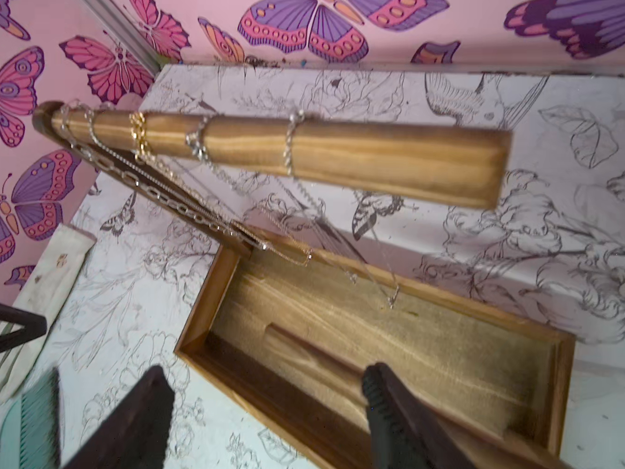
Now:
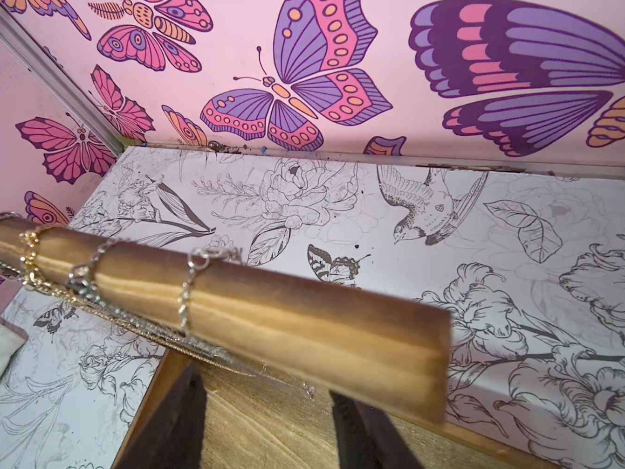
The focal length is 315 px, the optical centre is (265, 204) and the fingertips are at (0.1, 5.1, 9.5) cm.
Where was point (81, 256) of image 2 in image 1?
[189, 126]
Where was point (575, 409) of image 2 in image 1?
[598, 296]
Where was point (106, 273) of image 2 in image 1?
[214, 135]
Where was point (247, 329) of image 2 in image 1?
[342, 158]
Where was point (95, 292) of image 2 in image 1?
[204, 152]
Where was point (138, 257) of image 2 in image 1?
[239, 121]
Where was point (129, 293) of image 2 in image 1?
[236, 148]
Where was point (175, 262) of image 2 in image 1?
[274, 121]
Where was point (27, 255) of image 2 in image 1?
[137, 132]
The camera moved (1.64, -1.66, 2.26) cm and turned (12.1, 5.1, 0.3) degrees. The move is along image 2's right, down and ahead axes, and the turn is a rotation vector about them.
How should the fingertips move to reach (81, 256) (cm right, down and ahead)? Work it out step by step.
Match in image 1: (189, 126)
Lens distortion: small
With the camera's turn undone = (189, 126) rotated by (-12.1, -5.1, -0.3) degrees = (161, 193)
Shift in x = 161 - 81 = 80 px
Pixels from centre = 161 - 265 = -104 px
Depth = (focal length × move right - pixels from centre × move ahead) / shift = (315 × 1.64 - (-104) × 2.26) / 80 = (516.6 - (-235.04)) / 80 = 751.64 / 80 = 9.4 cm
Right of the camera = (x - centre x) × depth / focal length = (81 - 265) × 9.4 / 315 = -5.5 cm
Down from the camera = (y - centre y) × depth / focal length = (256 - 204) × 9.4 / 315 = 1.6 cm
Offset = (right, down, depth) - fingertips = (-5.5, 1.6, 9.4) - (0.1, 5.1, 9.5) = (-5.6, -3.5, -0.1) cm
Between the fingers? no
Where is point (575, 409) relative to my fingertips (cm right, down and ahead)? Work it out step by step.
Match in image 1: (598, 296)
Lens distortion: small, but non-square pixels can throw off triangulation
Depth by eye ≈ 21.0 cm
Right of the camera ≈ 20.8 cm
Down from the camera ≈ 12.8 cm
Offset = (right, down, depth) - fingertips = (20.8, 12.8, 21.0) - (0.1, 5.1, 9.5) = (20.7, 7.7, 11.5) cm
Between the fingers? no
